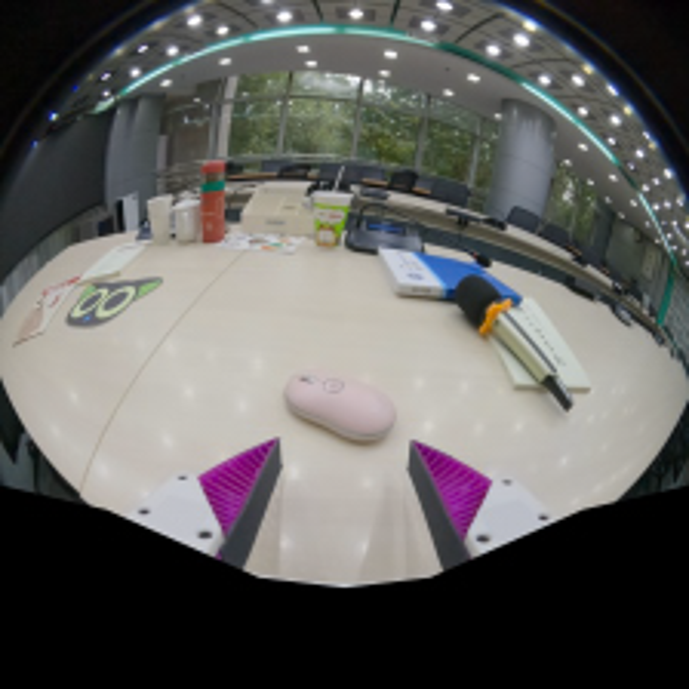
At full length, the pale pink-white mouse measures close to 0.104 metres.
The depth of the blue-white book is 0.497 metres.
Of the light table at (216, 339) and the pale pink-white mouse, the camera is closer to the pale pink-white mouse.
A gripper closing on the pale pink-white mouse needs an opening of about 0.051 metres.
